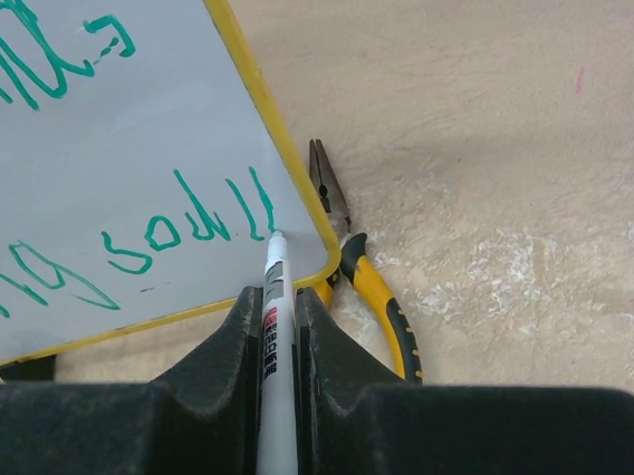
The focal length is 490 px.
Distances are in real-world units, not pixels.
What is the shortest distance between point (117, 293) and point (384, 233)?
14.1 centimetres

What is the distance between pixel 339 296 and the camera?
255 millimetres

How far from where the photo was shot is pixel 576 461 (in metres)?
0.03

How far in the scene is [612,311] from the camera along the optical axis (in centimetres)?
22.3

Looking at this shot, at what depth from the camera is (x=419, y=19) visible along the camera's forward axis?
12.19 inches

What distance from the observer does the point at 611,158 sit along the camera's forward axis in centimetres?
24.9

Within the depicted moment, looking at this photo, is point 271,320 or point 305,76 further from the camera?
point 305,76

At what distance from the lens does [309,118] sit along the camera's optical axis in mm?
302

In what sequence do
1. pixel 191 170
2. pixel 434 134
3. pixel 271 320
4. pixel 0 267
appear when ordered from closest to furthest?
pixel 271 320 < pixel 191 170 < pixel 0 267 < pixel 434 134

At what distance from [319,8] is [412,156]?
0.14 metres

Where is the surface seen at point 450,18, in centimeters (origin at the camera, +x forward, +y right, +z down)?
(30.4, 8.1, -13.4)

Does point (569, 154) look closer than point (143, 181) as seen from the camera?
No

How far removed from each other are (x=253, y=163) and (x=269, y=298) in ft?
0.20

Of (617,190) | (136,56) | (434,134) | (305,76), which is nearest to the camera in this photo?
(136,56)

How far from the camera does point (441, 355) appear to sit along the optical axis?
0.765 ft

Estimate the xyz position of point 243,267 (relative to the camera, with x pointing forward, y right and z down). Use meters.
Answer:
(0.227, -0.035, 0.014)

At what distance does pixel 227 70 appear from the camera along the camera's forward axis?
15.6cm

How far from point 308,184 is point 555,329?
0.13 meters

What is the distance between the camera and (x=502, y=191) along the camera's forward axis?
256 millimetres

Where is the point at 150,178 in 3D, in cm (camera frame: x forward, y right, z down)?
(18.4, -6.5, -2.3)

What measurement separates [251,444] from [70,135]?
0.424ft

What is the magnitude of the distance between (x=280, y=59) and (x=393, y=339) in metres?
0.20
